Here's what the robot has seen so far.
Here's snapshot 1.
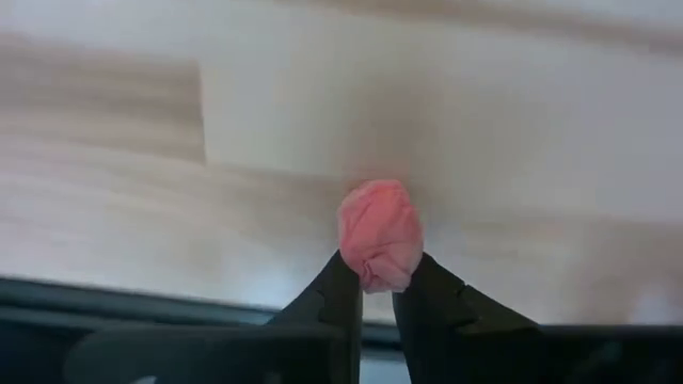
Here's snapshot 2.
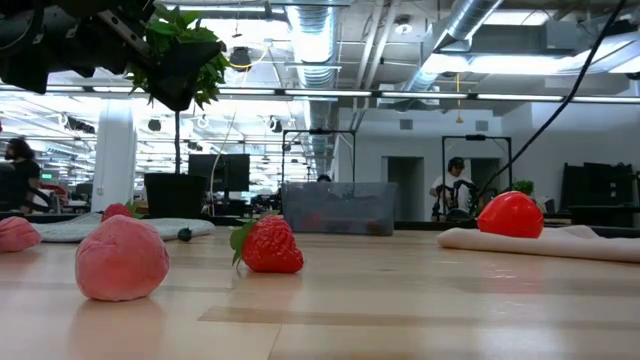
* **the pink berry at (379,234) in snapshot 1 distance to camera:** 8.4 centimetres
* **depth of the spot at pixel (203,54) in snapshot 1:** 8.7 centimetres
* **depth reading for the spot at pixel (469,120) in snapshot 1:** 9.3 centimetres
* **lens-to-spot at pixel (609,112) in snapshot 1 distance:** 9.1 centimetres
